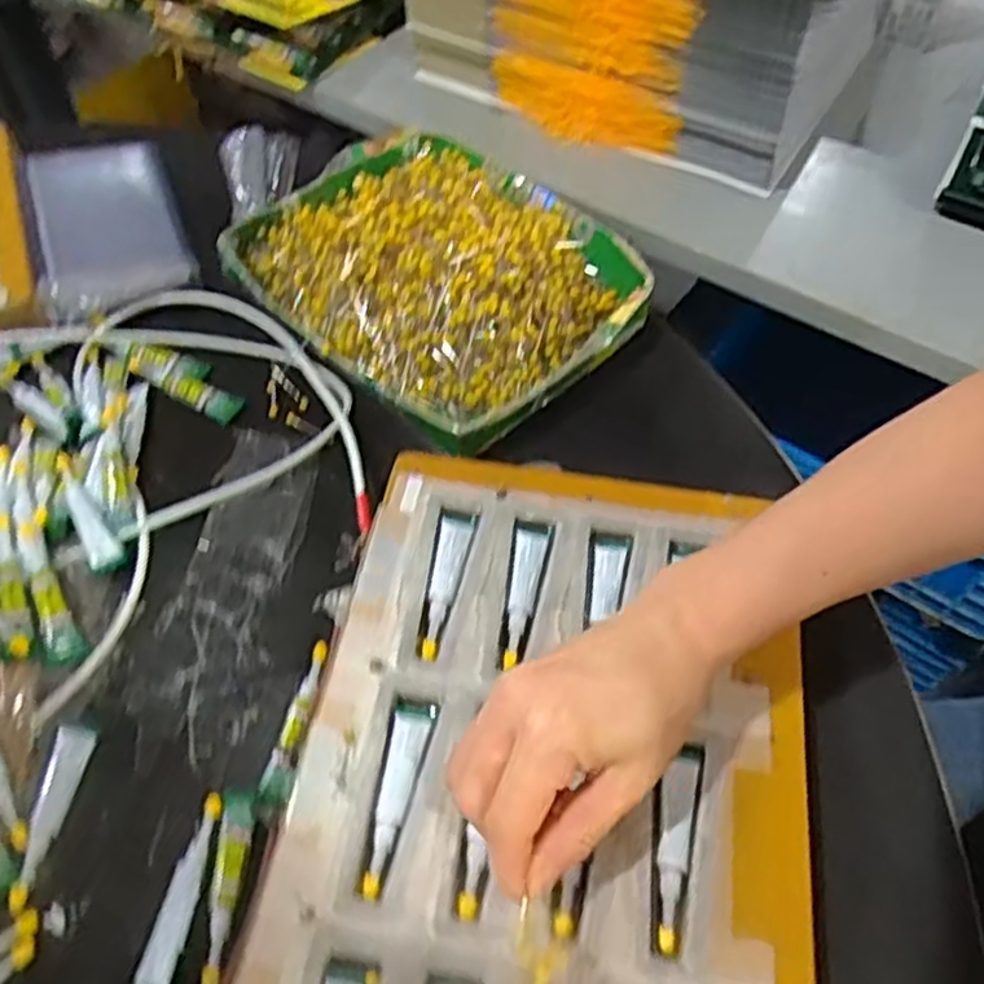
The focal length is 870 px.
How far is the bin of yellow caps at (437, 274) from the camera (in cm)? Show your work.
Opposite edges: (219, 239), (652, 287)
True span: about 30.2 cm
Span in the image = sqrt((652 - 219)^2 + (287 - 239)^2) = 436 px
Distance from the camera = focal length * true span / span in the image = 870 * 30.2 / 436 = 60.3 cm
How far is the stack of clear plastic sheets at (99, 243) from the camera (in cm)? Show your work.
Opposite edges: (69, 148), (121, 304)
True span: about 12.1 cm
Span in the image = sqrt((121 - 69)^2 + (304 - 148)^2) = 164 px
Distance from the camera = focal length * true span / span in the image = 870 * 12.1 / 164 = 64.2 cm
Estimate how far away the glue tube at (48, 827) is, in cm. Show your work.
Opposite edges: (81, 725), (11, 913)
True span: about 9.5 cm
Span in the image = sqrt((81 - 11)^2 + (913 - 725)^2) = 201 px
Distance from the camera = focal length * true span / span in the image = 870 * 9.5 / 201 = 41.1 cm
